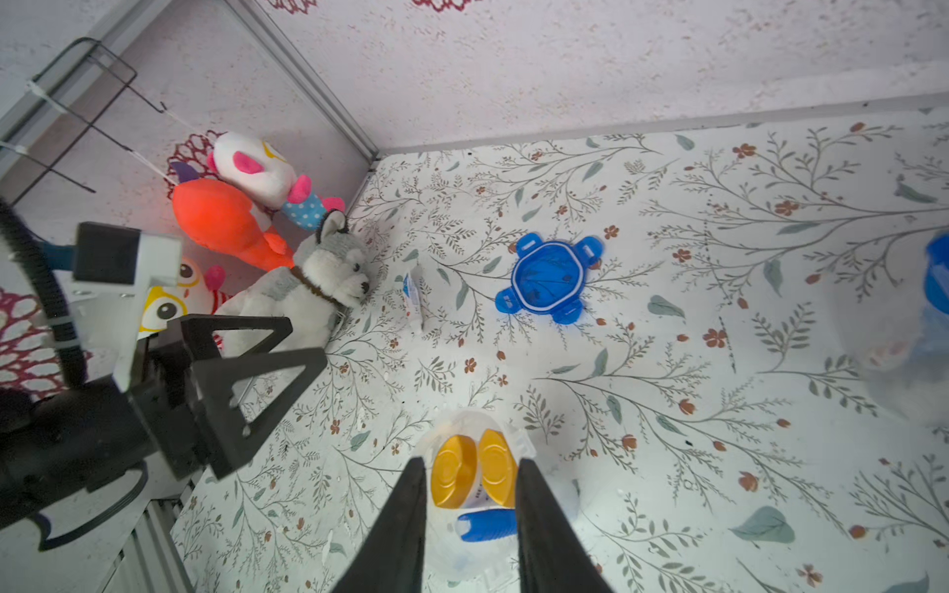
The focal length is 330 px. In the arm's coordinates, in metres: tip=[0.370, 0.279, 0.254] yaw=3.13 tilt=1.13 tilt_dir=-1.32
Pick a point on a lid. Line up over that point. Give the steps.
Lid: at (456, 460)
Spot straight below the gripper: (614, 516)
Offset right in the picture ≈ -0.072 m
Offset up in the picture ≈ 0.024 m
Picture right, in the arm's axes = (cos(yaw), sin(yaw)) = (cos(3.13), sin(3.13)) = (-1.000, 0.012)
Picture up, in the arm's axes = (-sin(yaw), cos(yaw)) = (-0.012, -1.000)
Move = offset right * picture right + offset up * picture up = -0.072 * (-1.000, 0.012) + 0.024 * (-0.012, -1.000) = (0.072, -0.025) m
New position = tip + move = (0.370, 0.279) + (0.072, -0.025) = (0.442, 0.254) m
Distance to move = sqrt(0.072^2 + (-0.025)^2) = 0.076 m
Lined up before the move (within 0.02 m)? 0.076 >= 0.02, so no
